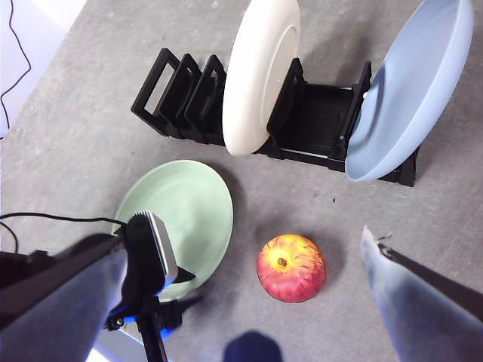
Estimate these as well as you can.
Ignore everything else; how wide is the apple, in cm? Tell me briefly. Just about 7.3 cm.
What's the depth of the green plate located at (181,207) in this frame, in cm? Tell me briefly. Roughly 51.1 cm.
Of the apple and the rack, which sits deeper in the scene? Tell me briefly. The more distant is the rack.
